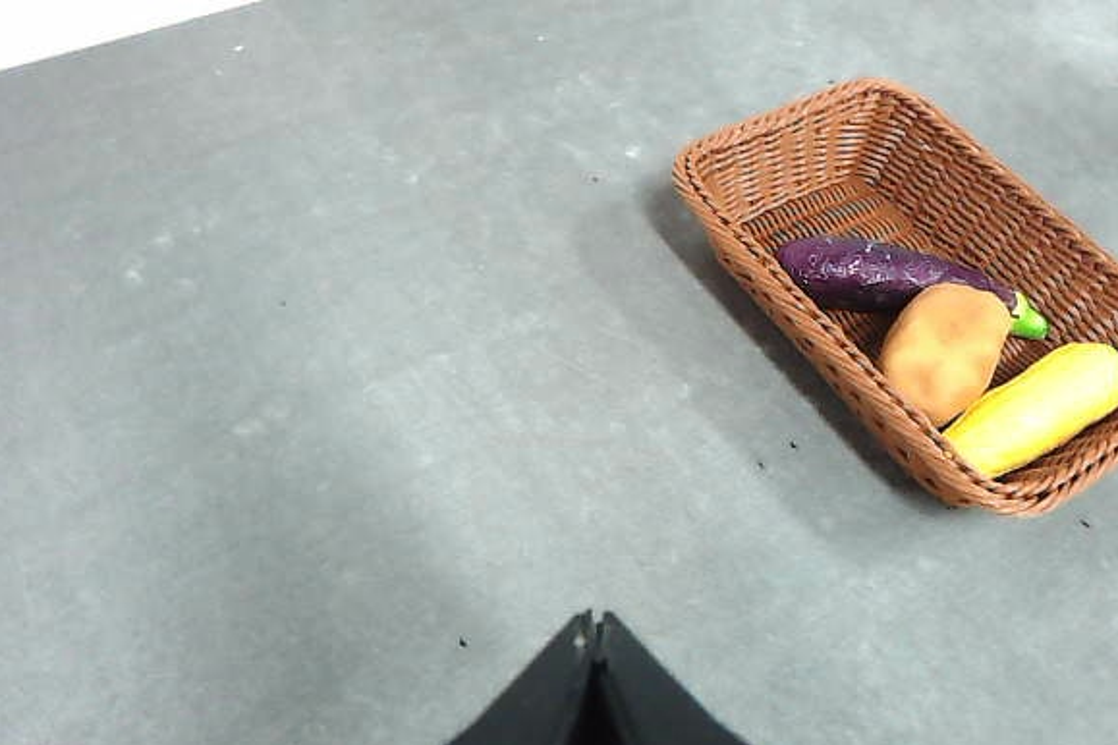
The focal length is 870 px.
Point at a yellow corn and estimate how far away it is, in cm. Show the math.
Location: (1074, 386)
Endpoints: (1021, 375), (1063, 442)
Size in the image = sqrt((1063 - 1021)**2 + (442 - 375)**2) = 79 px
Physical size ~ 4.2 cm
Distance from the camera = focal length * physical size / size in the image = 870 * 4.2 / 79 = 46.3 cm
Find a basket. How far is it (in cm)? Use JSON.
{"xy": [860, 159], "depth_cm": 62.5}
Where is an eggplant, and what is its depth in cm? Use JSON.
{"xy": [838, 271], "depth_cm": 51.4}
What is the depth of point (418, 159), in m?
0.605
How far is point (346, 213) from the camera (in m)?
0.571
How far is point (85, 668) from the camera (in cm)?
40.0
